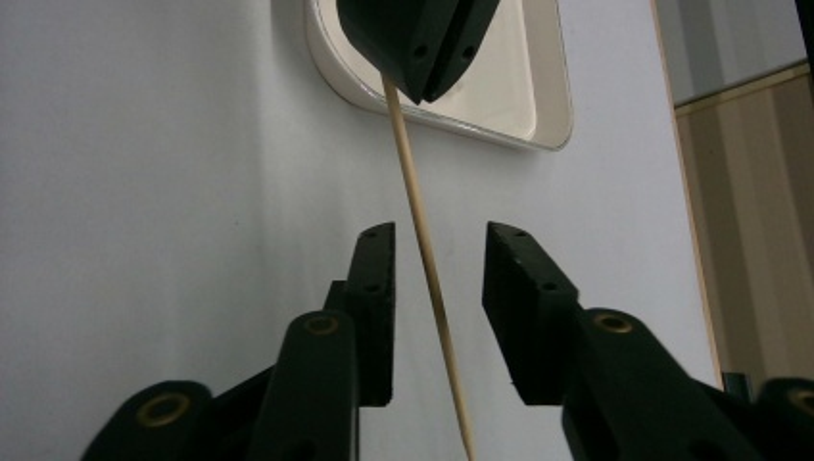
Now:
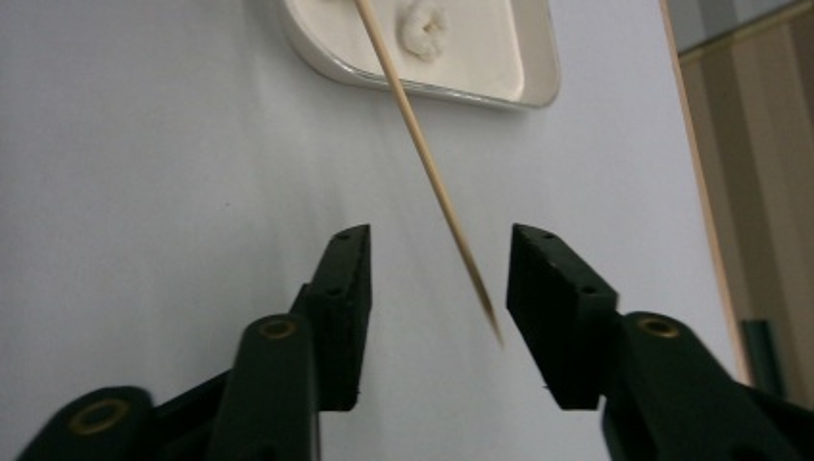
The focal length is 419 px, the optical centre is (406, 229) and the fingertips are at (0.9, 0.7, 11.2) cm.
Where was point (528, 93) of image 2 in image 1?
[540, 134]
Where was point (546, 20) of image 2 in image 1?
[562, 68]
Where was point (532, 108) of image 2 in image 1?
[543, 149]
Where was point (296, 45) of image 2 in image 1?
[321, 66]
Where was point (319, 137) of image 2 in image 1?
[336, 159]
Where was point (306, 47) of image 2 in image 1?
[333, 69]
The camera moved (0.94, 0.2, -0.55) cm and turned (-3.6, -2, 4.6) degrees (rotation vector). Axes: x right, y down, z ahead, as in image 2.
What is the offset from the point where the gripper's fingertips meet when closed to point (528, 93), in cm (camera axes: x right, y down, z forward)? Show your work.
In image 1: (540, 134)
Lens distortion: small
Corrected for the turn = (540, 134) rotated by (3.6, 2, -4.6) degrees = (549, 93)
Shift in x = 549 − 528 = 21 px
Pixels from centre = 549 − 406 = 143 px
Depth = (focal length × move right − pixels from centre × move ahead) / shift = (419 × 0.94 − 143 × (-0.55)) / 21 = (393.86 − (-78.65)) / 21 = 472.51 / 21 = 22.5 cm
Right of the camera = (x − centre x) × depth / focal length = (528 − 406) × 22.5 / 419 = 6.6 cm
Down from the camera = (y − centre y) × depth / focal length = (93 − 229) × 22.5 / 419 = -7.3 cm
Offset = (right, down, depth) − fingertips = (6.6, -7.3, 22.5) − (0.9, 0.7, 11.2) = (5.7, -8.0, 11.3) cm
Between the fingers? no
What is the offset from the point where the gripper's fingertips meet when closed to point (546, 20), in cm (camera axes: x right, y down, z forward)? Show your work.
In image 1: (562, 68)
Lens distortion: small
Corrected for the turn = (562, 68) rotated by (3.6, 2, -4.6) degrees = (568, 21)
Shift in x = 568 − 546 = 22 px
Pixels from centre = 568 − 406 = 162 px
Depth = (focal length × move right − pixels from centre × move ahead) / shift = (419 × 0.94 − 162 × (-0.55)) / 22 = (393.86 − (-89.1)) / 22 = 482.96 / 22 = 22.0 cm
Right of the camera = (x − centre x) × depth / focal length = (546 − 406) × 22.0 / 419 = 7.4 cm
Down from the camera = (y − centre y) × depth / focal length = (20 − 229) × 22.0 / 419 = -11.0 cm
Offset = (right, down, depth) − fingertips = (7.4, -11.0, 22.0) − (0.9, 0.7, 11.2) = (6.5, -11.7, 10.8) cm
Between the fingers? no
